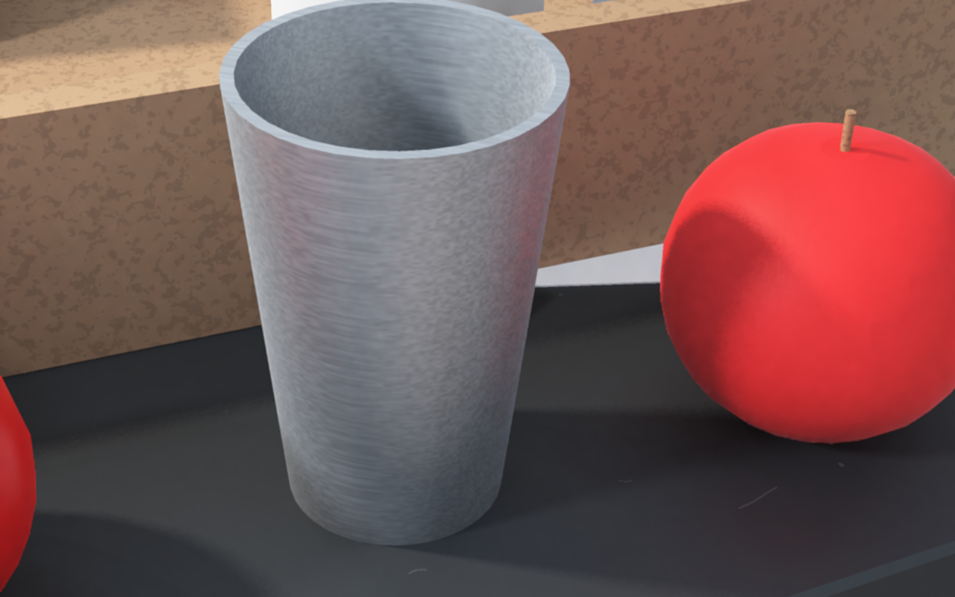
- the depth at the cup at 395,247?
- 37.8 cm.
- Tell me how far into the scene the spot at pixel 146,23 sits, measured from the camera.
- 65.3 cm.
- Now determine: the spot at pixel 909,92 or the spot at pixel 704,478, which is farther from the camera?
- The spot at pixel 909,92.
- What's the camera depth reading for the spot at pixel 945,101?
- 55.9 cm.
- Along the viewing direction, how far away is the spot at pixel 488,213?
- 38.0 cm.
